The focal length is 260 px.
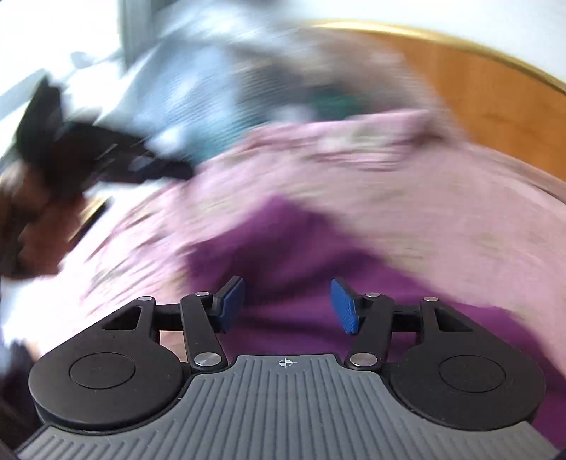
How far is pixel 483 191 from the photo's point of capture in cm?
29.2

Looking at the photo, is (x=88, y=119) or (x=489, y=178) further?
(x=489, y=178)

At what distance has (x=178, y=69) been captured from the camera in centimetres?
50.4

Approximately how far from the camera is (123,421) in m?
0.04

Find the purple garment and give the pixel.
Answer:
[301, 255]

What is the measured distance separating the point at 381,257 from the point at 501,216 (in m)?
0.19

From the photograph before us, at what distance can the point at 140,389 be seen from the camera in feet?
0.15

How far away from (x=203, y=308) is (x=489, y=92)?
0.58 m

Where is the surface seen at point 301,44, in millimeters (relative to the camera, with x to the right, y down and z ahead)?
(27, -405, 455)

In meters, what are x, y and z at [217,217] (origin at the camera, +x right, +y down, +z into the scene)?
(-0.079, -0.018, 0.282)

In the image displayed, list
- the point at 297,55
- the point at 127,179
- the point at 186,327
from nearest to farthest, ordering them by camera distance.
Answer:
the point at 186,327, the point at 127,179, the point at 297,55

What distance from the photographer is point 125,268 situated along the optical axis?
237 millimetres

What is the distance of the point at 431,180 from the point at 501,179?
14.5 cm

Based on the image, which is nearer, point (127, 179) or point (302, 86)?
point (127, 179)

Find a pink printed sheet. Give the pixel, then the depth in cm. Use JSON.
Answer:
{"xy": [442, 219], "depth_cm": 25.9}

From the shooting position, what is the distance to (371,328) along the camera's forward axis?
73 mm

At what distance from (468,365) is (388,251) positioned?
0.19 m

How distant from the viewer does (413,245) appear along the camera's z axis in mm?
238

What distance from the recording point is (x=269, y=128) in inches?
16.43
